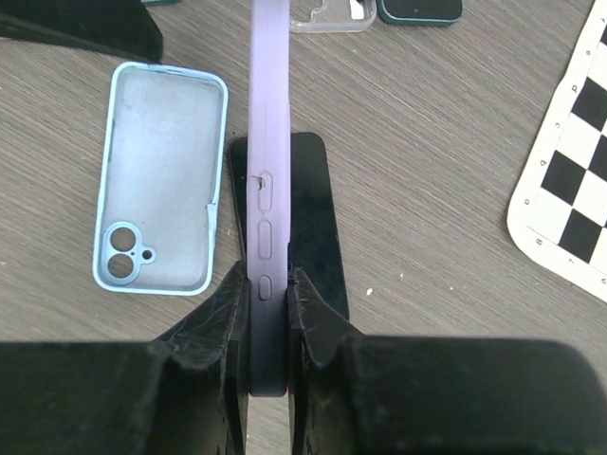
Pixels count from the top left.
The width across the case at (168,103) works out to 77 mm.
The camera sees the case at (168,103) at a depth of 279 mm.
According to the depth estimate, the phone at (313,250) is 293 mm from the camera.
